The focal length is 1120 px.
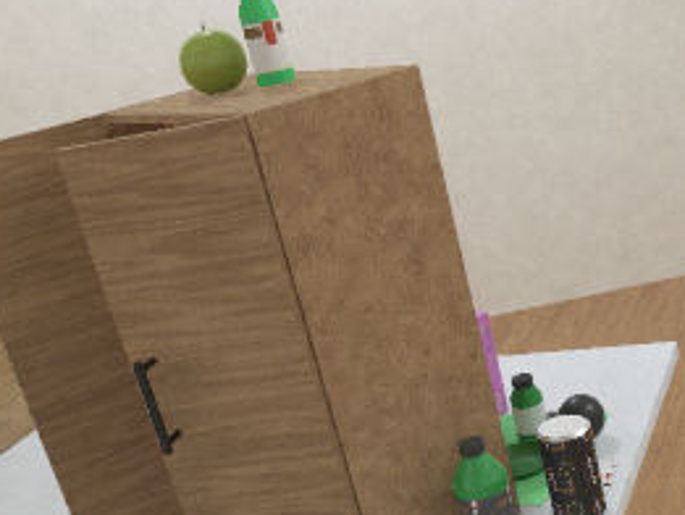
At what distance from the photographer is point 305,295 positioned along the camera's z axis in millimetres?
1193

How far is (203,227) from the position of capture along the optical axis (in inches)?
46.74

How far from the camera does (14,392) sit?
2123 millimetres

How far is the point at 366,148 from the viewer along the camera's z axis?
1.21 m

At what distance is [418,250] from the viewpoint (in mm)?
1257
